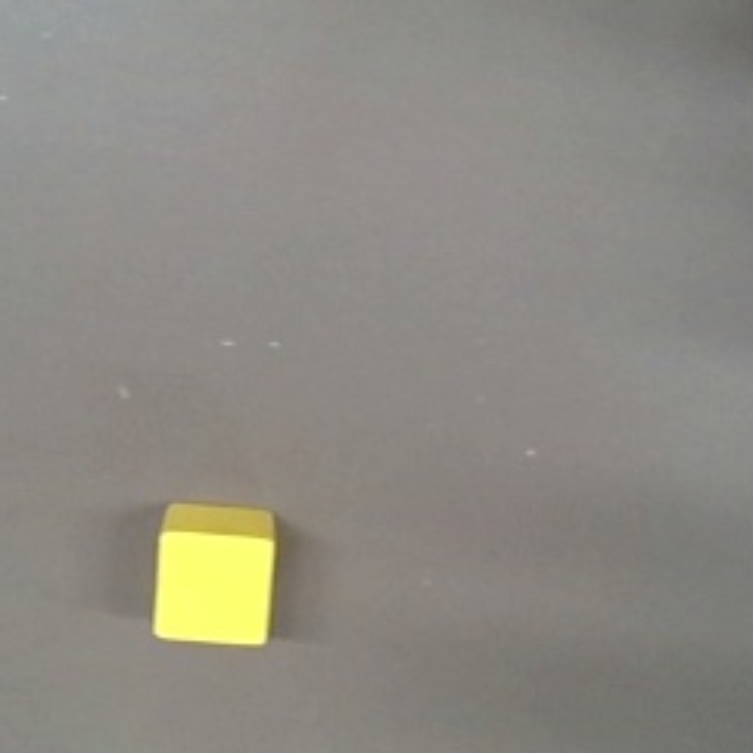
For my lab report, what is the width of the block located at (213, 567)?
51 mm
